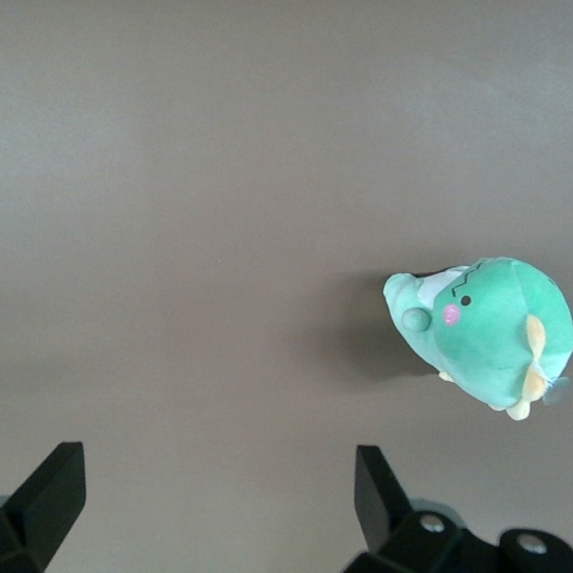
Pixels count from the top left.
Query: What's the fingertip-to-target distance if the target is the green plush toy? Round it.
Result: Around 27 cm to the green plush toy.
